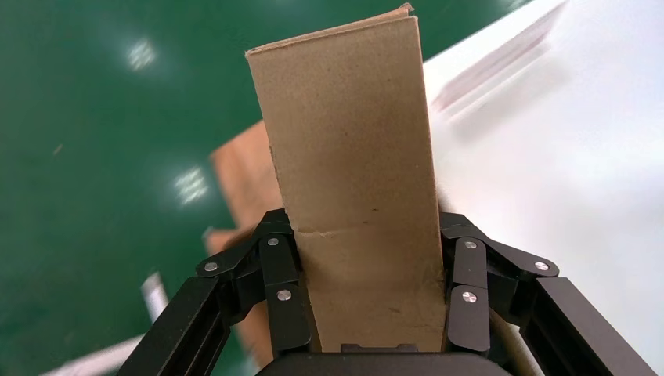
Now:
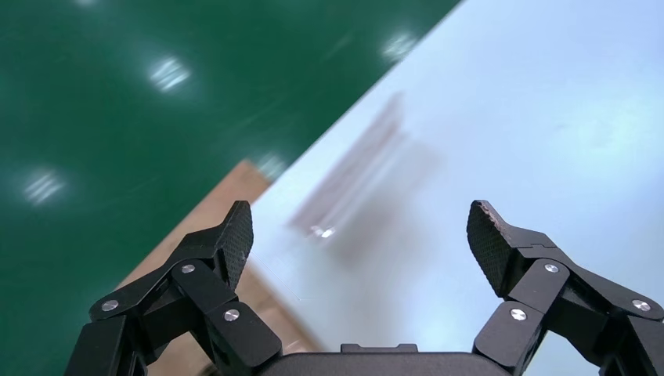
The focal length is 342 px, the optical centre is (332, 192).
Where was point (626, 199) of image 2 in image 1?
out of view
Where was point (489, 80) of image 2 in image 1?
out of view
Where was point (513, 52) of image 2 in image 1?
out of view
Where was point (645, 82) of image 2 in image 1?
out of view
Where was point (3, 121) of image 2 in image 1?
out of view
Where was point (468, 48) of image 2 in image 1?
out of view
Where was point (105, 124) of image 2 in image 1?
out of view
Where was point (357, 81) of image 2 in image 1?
out of view
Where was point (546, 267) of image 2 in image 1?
on the gripper
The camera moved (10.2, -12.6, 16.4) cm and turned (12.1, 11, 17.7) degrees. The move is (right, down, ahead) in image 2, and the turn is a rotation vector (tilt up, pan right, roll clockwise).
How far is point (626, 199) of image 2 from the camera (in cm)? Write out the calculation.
Match in image 1: out of view, so can't triangulate
Depth ≈ 37.0 cm
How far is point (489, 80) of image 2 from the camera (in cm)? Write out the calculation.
Match in image 1: out of view, so can't triangulate
Depth ≈ 40.0 cm
